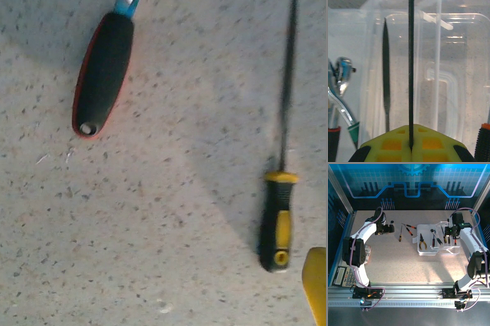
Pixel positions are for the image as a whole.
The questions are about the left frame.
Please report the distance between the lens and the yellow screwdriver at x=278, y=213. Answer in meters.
0.190
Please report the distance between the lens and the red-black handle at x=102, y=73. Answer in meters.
0.162
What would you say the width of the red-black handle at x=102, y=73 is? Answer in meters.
0.022
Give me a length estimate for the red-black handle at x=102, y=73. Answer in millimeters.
66
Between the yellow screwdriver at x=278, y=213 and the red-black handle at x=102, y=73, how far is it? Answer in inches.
5.1
